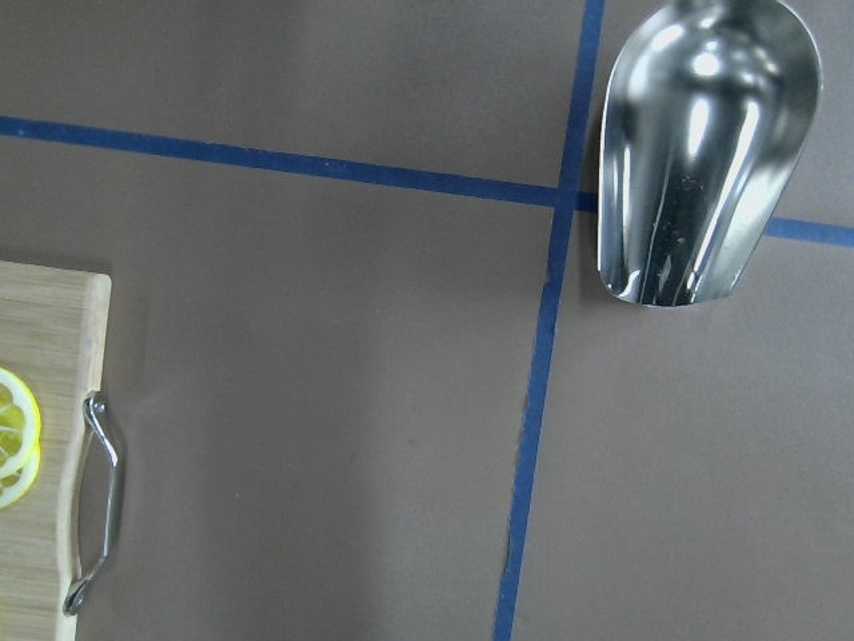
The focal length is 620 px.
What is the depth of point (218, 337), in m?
0.33
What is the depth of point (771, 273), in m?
0.33
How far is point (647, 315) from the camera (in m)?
0.33
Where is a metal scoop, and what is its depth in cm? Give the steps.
Pixel: (715, 83)
Opposite edges: (602, 148), (798, 156)
Span in the image = √((798 - 602)² + (156 - 148)²) = 196 px
True span ≈ 9.3 cm
Distance = focal length × true span / span in the image = 620 × 9.3 / 196 = 29.4 cm
